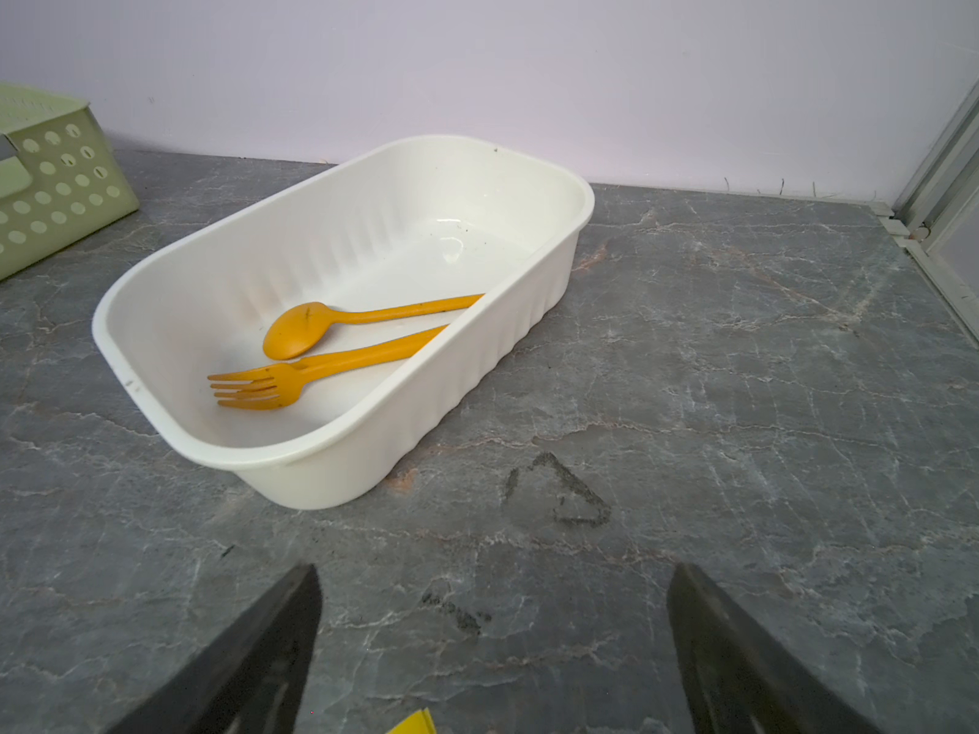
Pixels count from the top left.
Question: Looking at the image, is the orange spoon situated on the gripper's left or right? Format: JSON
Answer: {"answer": "left"}

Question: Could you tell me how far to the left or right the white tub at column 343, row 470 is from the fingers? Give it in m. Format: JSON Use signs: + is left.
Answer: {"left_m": 0.055}

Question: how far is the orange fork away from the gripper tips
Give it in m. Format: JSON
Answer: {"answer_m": 0.174}

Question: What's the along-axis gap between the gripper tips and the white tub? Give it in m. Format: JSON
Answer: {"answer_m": 0.062}

